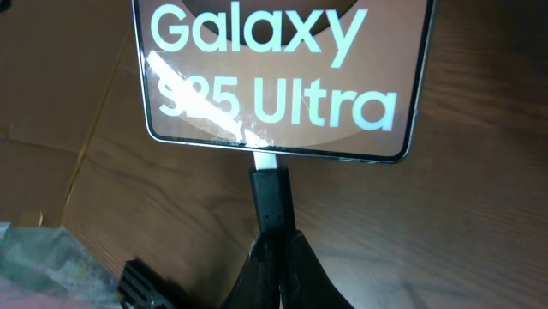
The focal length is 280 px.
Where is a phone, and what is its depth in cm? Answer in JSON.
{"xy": [280, 76], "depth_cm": 8.1}
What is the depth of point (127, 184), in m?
0.634
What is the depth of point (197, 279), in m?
0.471
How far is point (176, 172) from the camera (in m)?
0.556
